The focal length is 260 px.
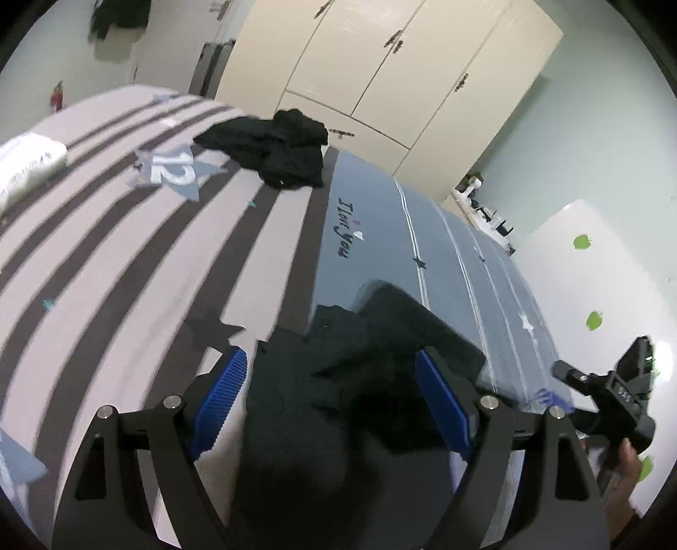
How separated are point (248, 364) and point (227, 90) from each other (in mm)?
1513

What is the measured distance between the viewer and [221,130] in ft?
1.687

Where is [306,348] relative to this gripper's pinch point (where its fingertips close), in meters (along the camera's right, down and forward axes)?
(-0.029, 0.047, 0.160)

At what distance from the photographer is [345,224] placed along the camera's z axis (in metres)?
0.524

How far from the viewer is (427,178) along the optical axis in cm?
143.5

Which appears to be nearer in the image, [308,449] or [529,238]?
[308,449]

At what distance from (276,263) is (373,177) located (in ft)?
1.808

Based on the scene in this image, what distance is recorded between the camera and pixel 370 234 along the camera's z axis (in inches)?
21.32

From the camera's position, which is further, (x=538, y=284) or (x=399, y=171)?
(x=399, y=171)

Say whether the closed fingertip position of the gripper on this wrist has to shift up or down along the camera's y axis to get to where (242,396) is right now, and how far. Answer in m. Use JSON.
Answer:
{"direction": "down", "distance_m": 0.085}

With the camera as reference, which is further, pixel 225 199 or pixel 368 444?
pixel 225 199

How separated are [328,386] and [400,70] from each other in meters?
1.450

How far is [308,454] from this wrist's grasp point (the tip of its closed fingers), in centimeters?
16.7

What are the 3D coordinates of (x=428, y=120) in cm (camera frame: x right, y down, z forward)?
(53.2, -86.8, 118.7)

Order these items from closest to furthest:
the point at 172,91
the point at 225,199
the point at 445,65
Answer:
the point at 225,199, the point at 172,91, the point at 445,65

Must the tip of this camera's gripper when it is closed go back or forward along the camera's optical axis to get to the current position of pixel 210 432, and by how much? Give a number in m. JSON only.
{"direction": "back", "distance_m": 0.062}

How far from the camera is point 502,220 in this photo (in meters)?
1.094

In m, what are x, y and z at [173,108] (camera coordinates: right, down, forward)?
(-0.481, -0.511, 0.556)

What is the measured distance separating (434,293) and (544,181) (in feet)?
4.268

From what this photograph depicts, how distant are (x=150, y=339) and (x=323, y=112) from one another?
1.396m

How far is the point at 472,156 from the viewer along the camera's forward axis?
4.222 ft

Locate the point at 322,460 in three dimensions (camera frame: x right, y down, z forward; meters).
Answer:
(-0.010, 0.184, 0.216)

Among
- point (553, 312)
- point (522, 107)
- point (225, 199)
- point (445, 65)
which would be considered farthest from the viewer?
point (522, 107)

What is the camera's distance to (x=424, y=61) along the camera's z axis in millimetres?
948

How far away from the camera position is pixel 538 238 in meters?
0.974

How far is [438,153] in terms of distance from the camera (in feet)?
4.306

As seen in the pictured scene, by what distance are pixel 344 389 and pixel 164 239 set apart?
30.0 centimetres
